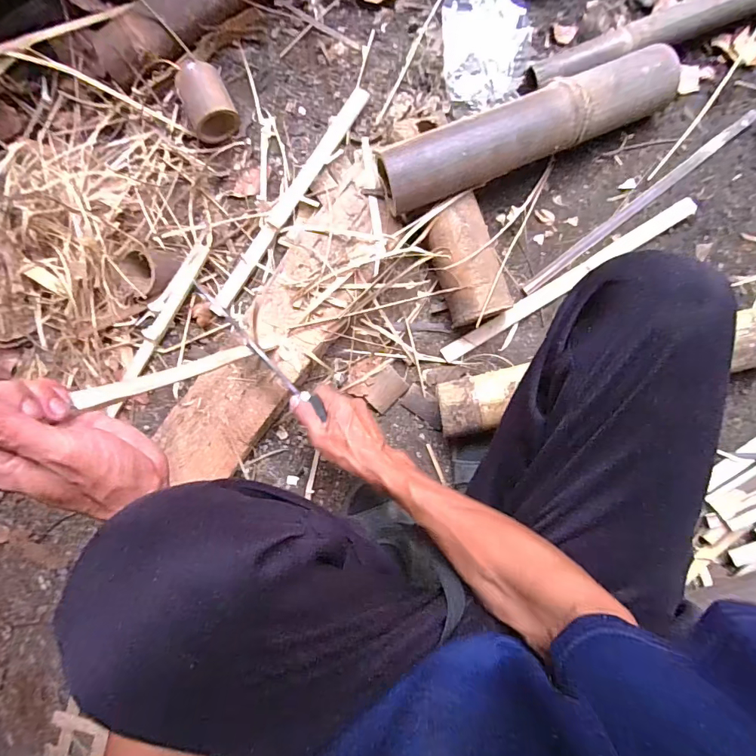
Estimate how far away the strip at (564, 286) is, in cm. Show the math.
Edge pixels: (444, 357), (695, 202)
Real size ≈ 41.7 cm
Size in the image = √((695 - 444)² + (357 - 202)²) = 295 px
Focal length ≈ 430 px
Depth = focal length × real size / size in the image = 430 × 41.7 / 295 = 60.8 cm
